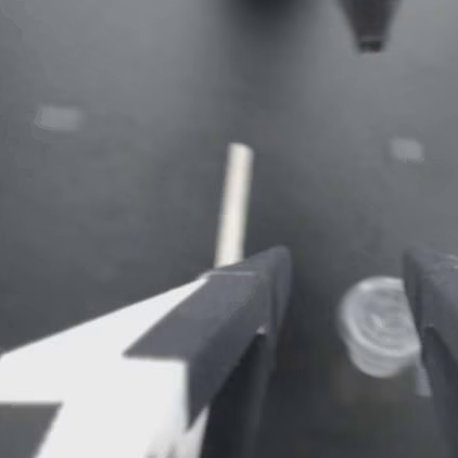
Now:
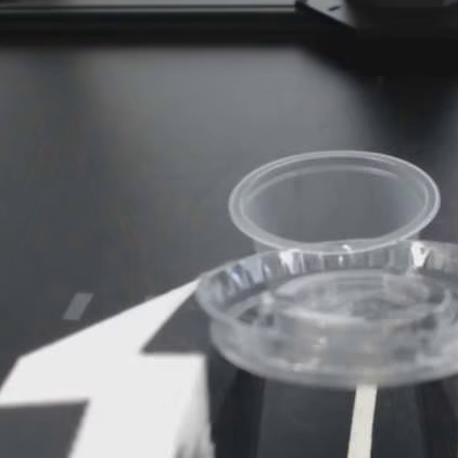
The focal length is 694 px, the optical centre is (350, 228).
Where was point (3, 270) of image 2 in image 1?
out of view
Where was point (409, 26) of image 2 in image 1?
out of view
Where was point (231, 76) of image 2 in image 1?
out of view
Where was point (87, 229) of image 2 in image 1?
out of view
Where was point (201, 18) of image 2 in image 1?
out of view
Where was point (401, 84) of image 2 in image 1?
out of view
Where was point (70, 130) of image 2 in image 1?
out of view
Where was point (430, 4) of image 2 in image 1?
out of view
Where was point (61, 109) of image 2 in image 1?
out of view
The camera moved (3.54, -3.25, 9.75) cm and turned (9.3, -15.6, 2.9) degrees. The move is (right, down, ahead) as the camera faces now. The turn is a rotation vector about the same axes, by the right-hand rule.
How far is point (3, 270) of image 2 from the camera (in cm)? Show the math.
Same point in image 1: out of view, so can't triangulate
Depth ≈ 37.7 cm
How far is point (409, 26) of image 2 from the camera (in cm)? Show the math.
Same point in image 1: out of view, so can't triangulate
Depth ≈ 54.1 cm
